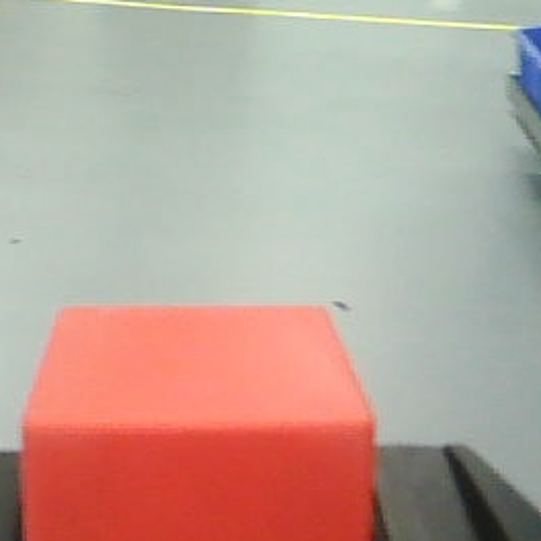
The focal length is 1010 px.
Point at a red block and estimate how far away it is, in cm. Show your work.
Pixel: (197, 462)
Opposite edges: (25, 513), (371, 513)
Size in pixels = 371 - 25 = 346 px
Real size ≈ 3.5 cm
Depth = focal length · real size / size in pixels = 1010 · 3.5 / 346 = 10.2 cm
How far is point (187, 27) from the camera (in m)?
3.680
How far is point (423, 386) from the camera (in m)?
1.791
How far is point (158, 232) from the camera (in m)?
2.276
